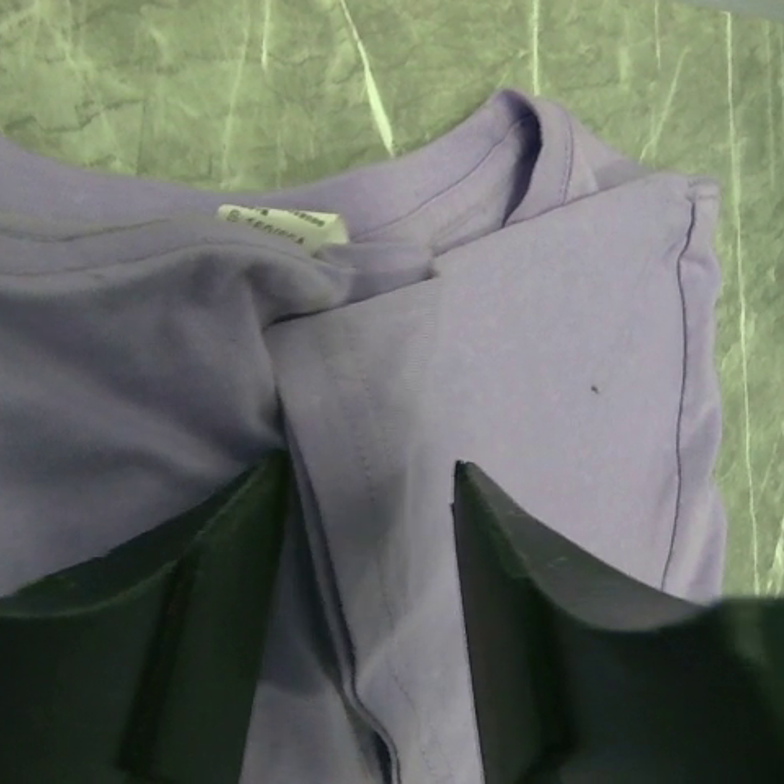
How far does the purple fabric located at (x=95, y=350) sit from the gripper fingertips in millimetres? Roughly 64 mm
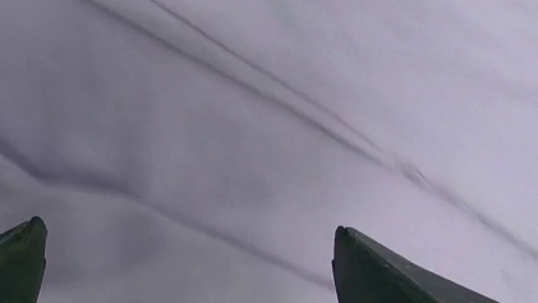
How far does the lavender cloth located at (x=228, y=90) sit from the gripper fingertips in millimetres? Roughly 68 mm
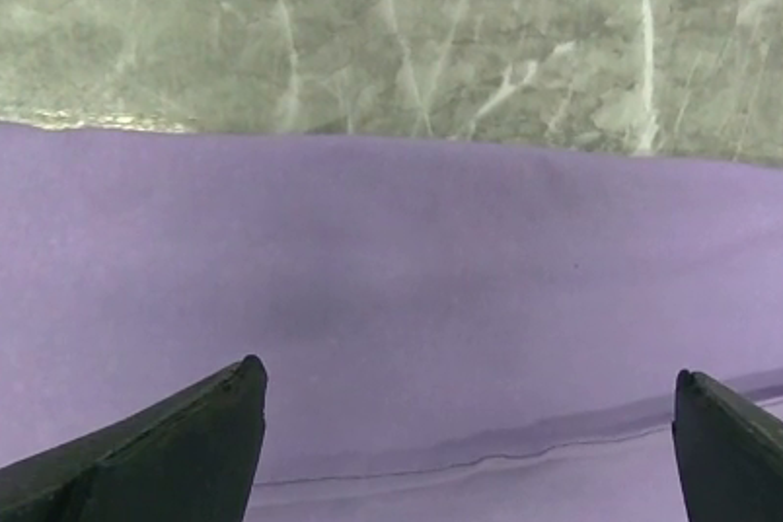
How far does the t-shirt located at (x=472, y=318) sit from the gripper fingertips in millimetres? Roughly 106 mm
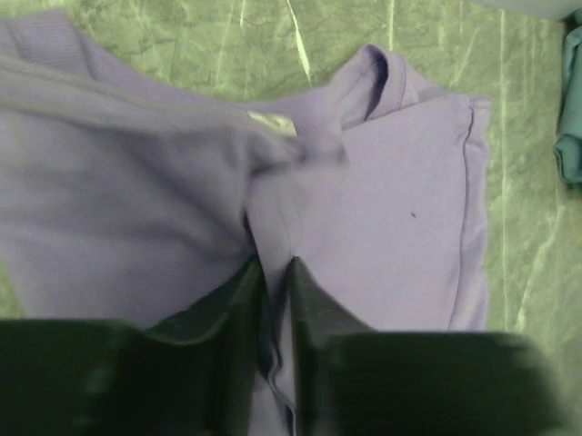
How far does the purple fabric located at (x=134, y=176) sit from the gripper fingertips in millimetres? Roughly 64 mm
